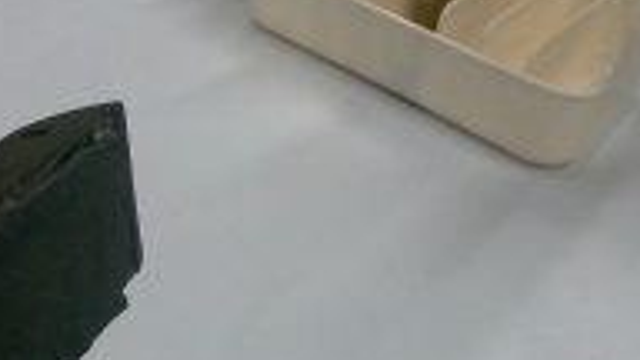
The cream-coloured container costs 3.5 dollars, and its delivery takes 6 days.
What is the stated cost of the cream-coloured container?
3.5 dollars
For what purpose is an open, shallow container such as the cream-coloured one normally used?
Holding and organising small items
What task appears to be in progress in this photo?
A gripper appears to be operating near the cream-coloured container, although the exact task is not clear.
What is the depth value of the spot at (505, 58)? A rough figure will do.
14 inches.
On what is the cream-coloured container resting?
The cream-coloured container is resting on a pale, plain surface.
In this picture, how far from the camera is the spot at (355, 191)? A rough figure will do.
13 inches.
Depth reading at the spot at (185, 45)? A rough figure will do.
16 inches.
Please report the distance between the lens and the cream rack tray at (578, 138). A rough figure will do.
13 inches.
